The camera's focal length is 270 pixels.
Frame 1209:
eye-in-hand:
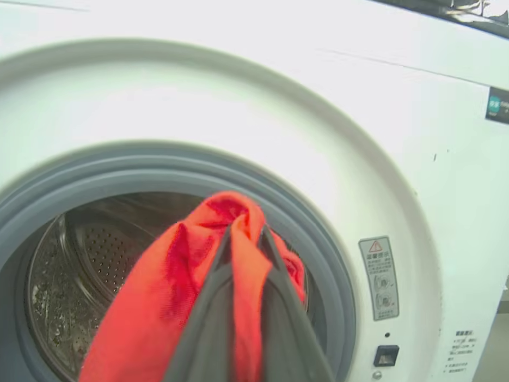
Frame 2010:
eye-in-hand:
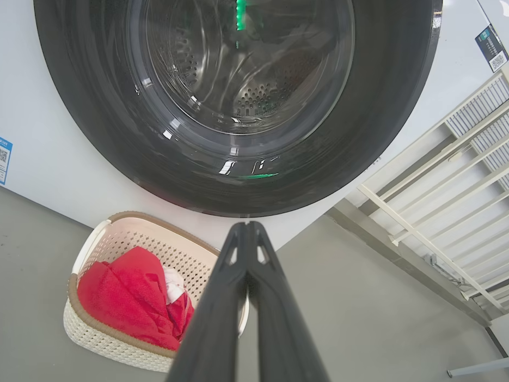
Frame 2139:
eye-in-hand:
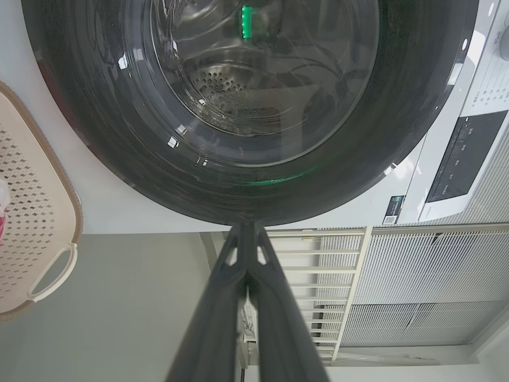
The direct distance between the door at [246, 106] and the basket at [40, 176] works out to 34 cm.
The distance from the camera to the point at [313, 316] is 201 cm.
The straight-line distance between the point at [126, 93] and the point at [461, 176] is 48 cm.
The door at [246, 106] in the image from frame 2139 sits 41 cm from the camera.
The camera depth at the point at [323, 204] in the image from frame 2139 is 40 cm.
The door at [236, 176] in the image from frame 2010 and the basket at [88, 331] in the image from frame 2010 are 32 cm apart.
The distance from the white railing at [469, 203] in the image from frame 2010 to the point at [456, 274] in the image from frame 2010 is 60 cm.
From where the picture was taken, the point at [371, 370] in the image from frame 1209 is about 23 cm away.
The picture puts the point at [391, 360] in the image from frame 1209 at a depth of 23 cm.
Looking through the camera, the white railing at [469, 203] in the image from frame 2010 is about 149 cm away.
